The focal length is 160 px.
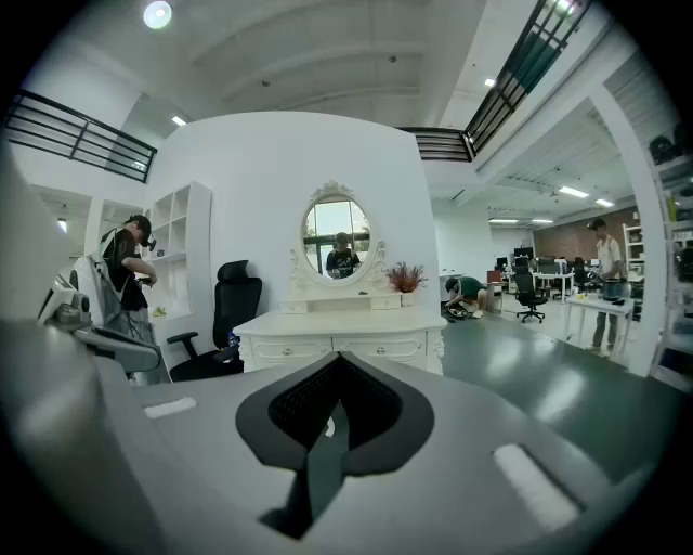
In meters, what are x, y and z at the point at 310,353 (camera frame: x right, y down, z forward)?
(-0.158, 0.351, 0.678)

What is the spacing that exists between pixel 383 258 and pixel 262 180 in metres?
1.15

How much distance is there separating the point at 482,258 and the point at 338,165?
4.28 metres

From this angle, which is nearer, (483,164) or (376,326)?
(376,326)

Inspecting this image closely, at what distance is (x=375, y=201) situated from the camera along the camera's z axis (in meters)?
1.05

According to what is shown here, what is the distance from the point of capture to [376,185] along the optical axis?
1.04 m

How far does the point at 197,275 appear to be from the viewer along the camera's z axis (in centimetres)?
115.2

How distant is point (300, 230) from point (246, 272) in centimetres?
51.9

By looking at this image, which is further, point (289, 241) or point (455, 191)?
point (455, 191)

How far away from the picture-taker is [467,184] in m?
2.40

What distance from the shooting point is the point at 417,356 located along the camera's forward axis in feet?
2.06

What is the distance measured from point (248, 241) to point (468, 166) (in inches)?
146.78

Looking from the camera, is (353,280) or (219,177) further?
(219,177)

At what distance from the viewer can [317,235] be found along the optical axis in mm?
1112

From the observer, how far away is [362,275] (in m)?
1.05

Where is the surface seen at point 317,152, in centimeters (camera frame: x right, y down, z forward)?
(-21.3, -93.8, 107.0)

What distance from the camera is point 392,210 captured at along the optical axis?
3.430 ft
